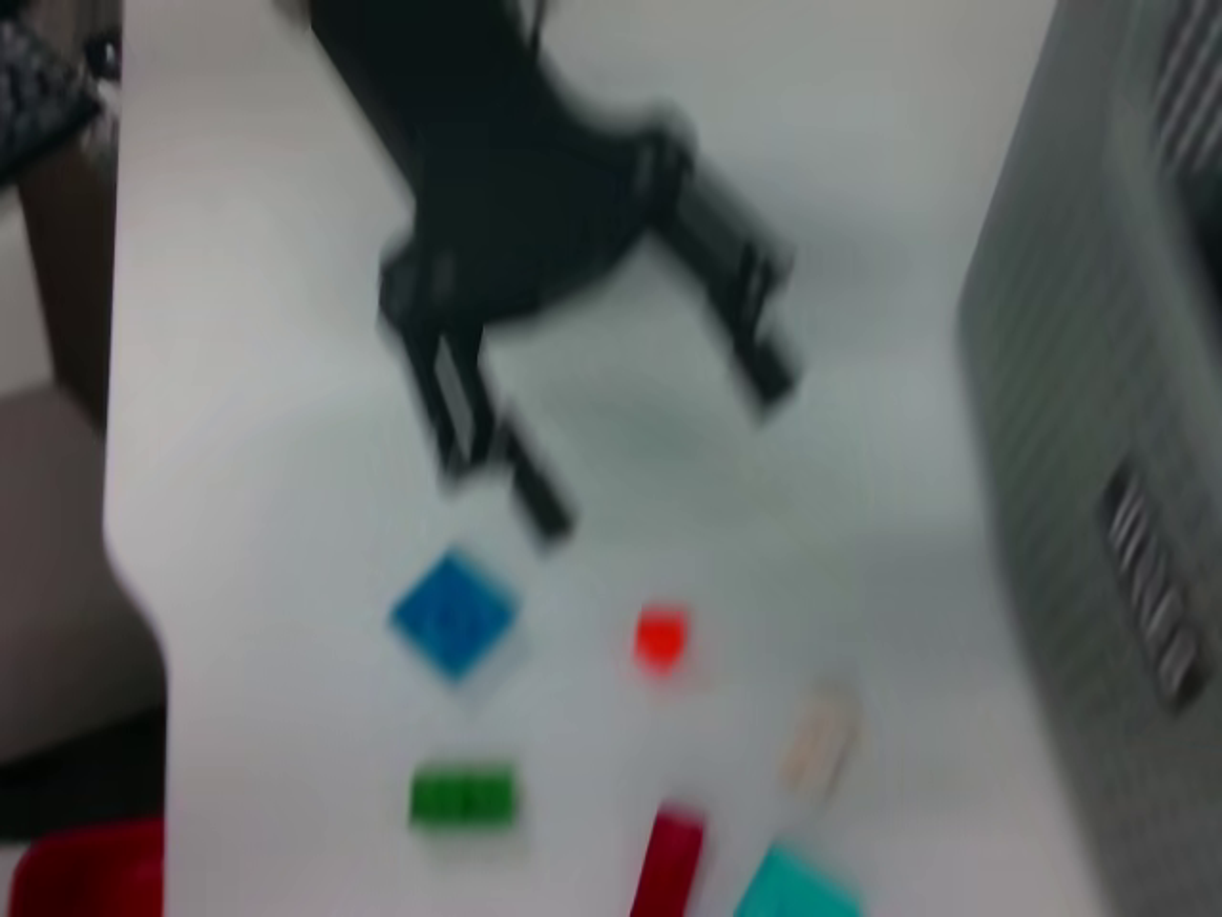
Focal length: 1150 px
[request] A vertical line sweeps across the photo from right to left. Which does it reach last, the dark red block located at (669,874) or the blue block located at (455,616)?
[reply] The blue block.
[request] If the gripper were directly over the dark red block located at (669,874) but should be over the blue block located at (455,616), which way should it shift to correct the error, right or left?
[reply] Left.
